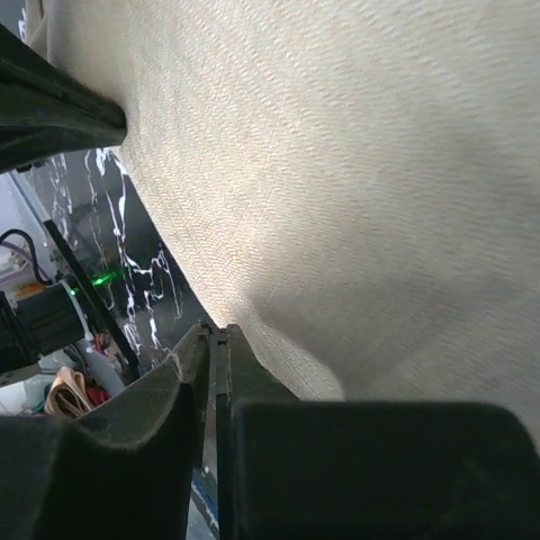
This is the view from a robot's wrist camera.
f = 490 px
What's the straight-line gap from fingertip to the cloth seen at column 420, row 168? 7.9 centimeters
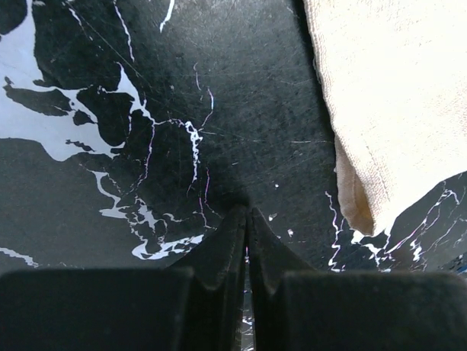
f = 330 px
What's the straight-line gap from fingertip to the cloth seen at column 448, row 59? 10.5 centimeters
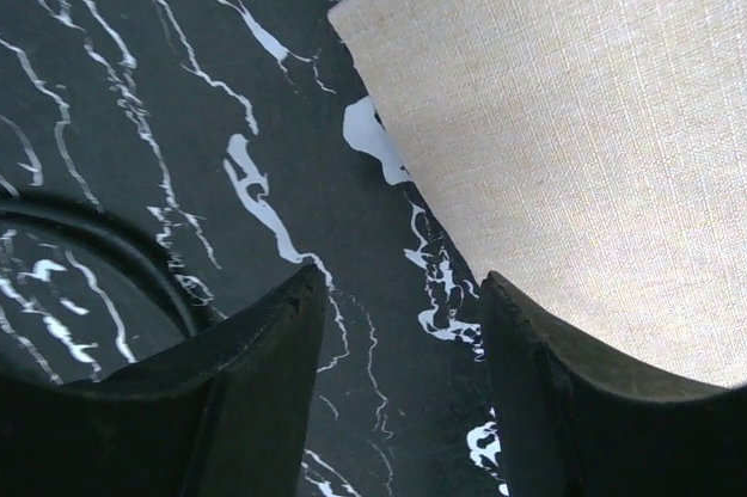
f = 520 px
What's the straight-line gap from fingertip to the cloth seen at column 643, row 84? 8.8 centimeters
